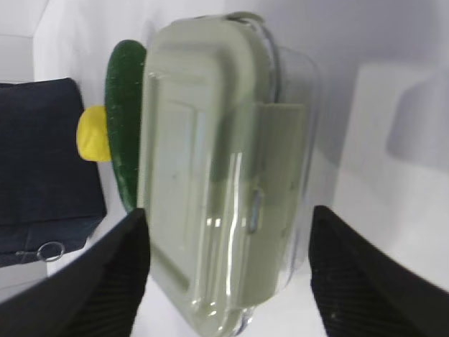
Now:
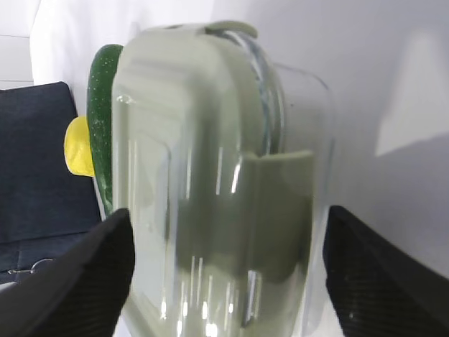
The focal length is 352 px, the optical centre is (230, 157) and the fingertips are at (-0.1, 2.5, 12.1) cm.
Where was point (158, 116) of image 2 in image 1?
[187, 84]
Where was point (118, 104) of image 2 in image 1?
[150, 79]
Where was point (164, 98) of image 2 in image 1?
[195, 69]
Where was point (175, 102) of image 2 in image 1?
[204, 71]
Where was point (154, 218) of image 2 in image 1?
[178, 166]
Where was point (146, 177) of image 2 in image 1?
[173, 135]
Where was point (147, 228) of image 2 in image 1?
[172, 176]
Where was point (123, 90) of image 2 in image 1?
[155, 68]
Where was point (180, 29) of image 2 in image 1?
[206, 18]
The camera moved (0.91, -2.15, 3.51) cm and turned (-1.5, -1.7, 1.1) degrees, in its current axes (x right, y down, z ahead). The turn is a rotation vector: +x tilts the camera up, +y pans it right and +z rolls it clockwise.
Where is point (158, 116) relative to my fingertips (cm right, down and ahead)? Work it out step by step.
Match in image 1: (187, 84)
Lens distortion: small
Without the rotation = (187, 84) rotated by (1.5, 1.7, -1.1) degrees = (196, 75)
Shift in y = 75 - 116 = -41 px
Pixels from centre = 75 - 157 = -82 px
Depth = (focal length * move down - pixels from centre * move ahead) / shift = (352 * (-2.15) - (-82) * 3.51) / (-41) = (-756.8 - (-287.82)) / (-41) = -468.98 / (-41) = 11.4 cm
Right of the camera = (x - centre x) * depth / focal length = (158 - 230) * 11.4 / 352 = -2.3 cm
Down from the camera = (y - centre y) * depth / focal length = (116 - 157) * 11.4 / 352 = -1.3 cm
From the fingertips = (right, down, depth) - fingertips = (-2.3, -1.3, 11.4) - (-0.1, 2.5, 12.1) = (-2.2, -3.8, -0.7) cm
Between the fingers? no
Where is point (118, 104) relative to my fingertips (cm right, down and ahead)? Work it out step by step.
Match in image 1: (150, 79)
Lens distortion: small
Without the rotation = (150, 79) rotated by (1.5, 1.7, -1.1) degrees = (159, 71)
Shift in x = 159 - 118 = 41 px
Pixels from centre = 159 - 230 = -71 px
Depth = (focal length * move right - pixels from centre * move ahead) / shift = (352 * 0.91 - (-71) * 3.51) / 41 = (320.32 - (-249.21)) / 41 = 569.53 / 41 = 13.9 cm
Right of the camera = (x - centre x) * depth / focal length = (118 - 230) * 13.9 / 352 = -4.4 cm
Down from the camera = (y - centre y) * depth / focal length = (104 - 157) * 13.9 / 352 = -2.1 cm
From the fingertips = (right, down, depth) - fingertips = (-4.4, -2.1, 13.9) - (-0.1, 2.5, 12.1) = (-4.3, -4.6, 1.8) cm
Between the fingers? no
